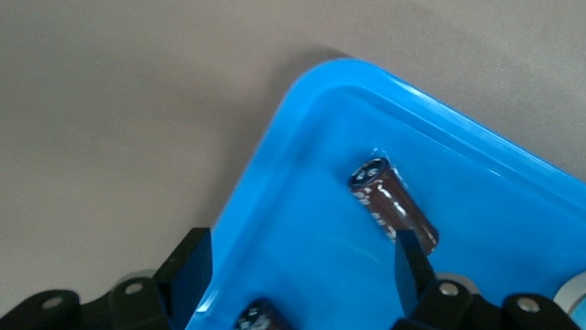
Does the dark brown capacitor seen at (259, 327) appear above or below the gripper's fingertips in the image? below
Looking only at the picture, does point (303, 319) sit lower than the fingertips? yes
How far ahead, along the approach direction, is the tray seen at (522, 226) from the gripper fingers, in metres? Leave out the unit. 0.09
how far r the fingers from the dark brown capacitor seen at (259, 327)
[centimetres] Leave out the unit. 13
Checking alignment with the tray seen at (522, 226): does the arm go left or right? right
